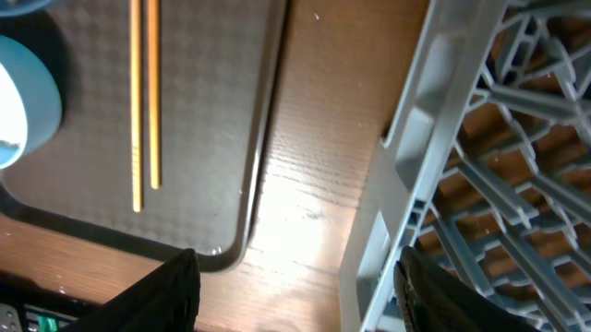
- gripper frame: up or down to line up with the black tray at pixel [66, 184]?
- The gripper should go down.
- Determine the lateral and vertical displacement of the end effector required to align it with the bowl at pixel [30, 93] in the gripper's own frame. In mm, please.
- You'd move 209 mm left and 25 mm up.
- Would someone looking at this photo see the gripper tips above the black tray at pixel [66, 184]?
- No.
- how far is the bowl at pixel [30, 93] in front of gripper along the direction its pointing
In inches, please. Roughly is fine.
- Still 6 in.
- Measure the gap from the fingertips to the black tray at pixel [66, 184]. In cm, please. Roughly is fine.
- Estimated at 32 cm.
